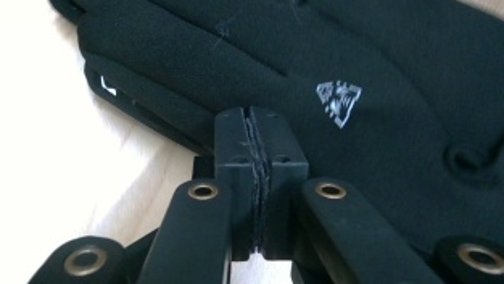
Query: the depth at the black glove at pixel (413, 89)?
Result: 11 cm.
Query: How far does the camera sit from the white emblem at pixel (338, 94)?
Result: 11 cm.
